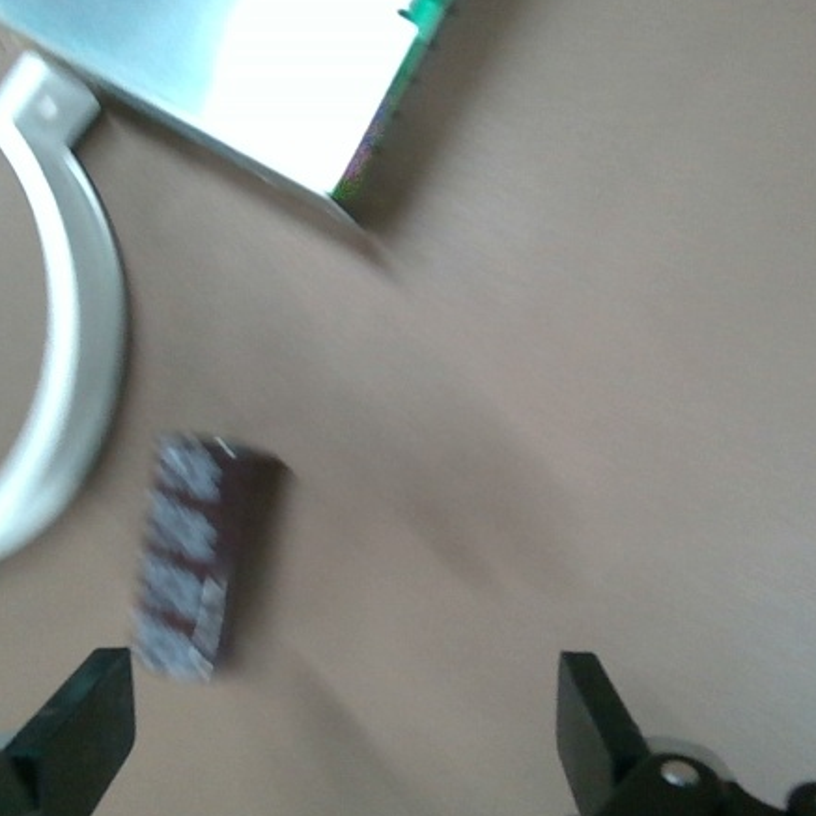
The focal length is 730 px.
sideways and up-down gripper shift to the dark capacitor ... 4.0 cm to the left and 2.5 cm up
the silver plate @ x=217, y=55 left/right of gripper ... Left
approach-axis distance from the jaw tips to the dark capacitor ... 2.9 cm
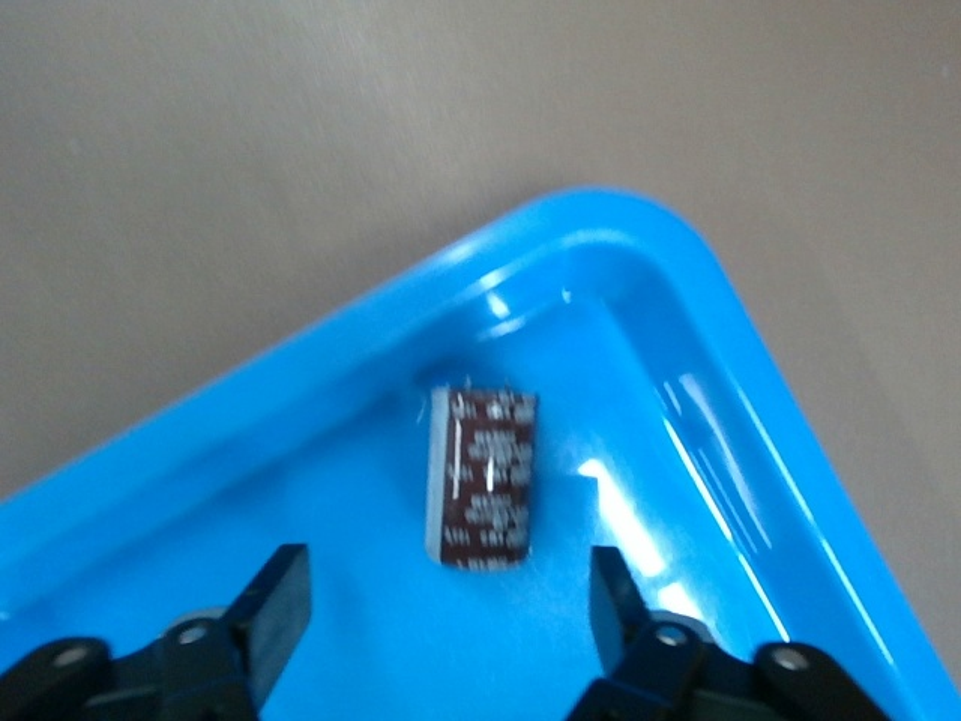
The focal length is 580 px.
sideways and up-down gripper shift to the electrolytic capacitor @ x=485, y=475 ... 1.0 cm to the right and 3.7 cm up
